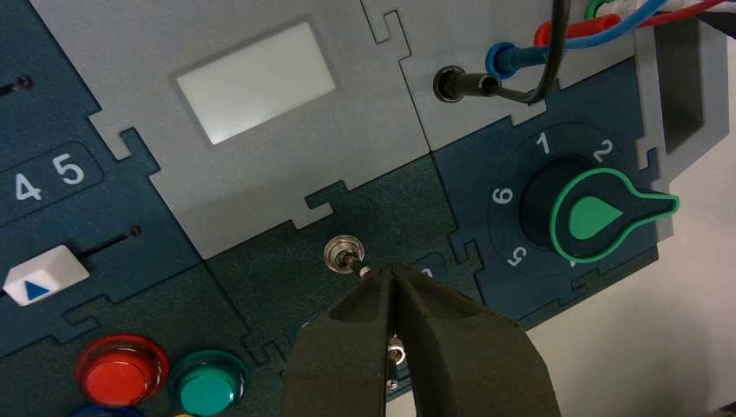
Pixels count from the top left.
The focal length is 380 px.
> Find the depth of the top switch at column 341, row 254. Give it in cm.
Looks like 15.6 cm.
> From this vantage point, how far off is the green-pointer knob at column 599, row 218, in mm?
156 mm from the camera.
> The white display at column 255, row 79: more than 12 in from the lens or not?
No
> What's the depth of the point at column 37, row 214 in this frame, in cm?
About 12.6 cm.
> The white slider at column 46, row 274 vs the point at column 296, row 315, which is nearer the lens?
The white slider at column 46, row 274 sits closer.
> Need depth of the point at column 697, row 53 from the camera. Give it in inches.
Depth: 6.6 in.
